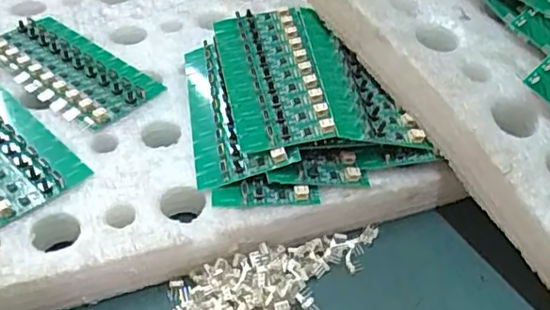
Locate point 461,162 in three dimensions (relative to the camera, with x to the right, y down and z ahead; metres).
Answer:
(0.107, 0.004, 0.329)

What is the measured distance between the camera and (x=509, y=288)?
332 mm

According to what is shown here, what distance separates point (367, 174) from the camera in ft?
1.15

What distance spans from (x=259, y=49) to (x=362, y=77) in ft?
0.24

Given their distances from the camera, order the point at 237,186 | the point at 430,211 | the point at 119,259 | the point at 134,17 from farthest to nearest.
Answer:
the point at 134,17, the point at 430,211, the point at 237,186, the point at 119,259

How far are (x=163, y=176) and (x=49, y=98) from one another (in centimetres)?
10.6

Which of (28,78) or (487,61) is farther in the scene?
(28,78)

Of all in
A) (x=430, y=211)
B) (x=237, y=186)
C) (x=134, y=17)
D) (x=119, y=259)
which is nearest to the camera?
(x=119, y=259)

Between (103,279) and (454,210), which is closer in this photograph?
(103,279)

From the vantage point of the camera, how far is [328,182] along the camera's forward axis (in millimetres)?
342

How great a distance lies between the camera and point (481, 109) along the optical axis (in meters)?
0.32

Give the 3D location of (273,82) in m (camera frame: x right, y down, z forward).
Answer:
(-0.001, -0.046, 0.370)

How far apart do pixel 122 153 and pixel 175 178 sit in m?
0.04

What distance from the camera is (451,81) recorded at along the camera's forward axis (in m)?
0.33

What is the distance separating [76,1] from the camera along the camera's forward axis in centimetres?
48.7

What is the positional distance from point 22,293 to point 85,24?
0.25 m

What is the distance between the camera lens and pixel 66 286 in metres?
0.30

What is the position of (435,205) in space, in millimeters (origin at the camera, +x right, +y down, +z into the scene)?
(105, 33, 375)

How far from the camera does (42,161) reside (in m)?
0.34

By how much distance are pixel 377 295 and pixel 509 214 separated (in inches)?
3.38

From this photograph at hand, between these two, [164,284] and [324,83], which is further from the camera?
[324,83]

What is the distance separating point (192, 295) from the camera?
0.31 metres

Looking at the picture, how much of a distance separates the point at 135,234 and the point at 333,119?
0.13 meters
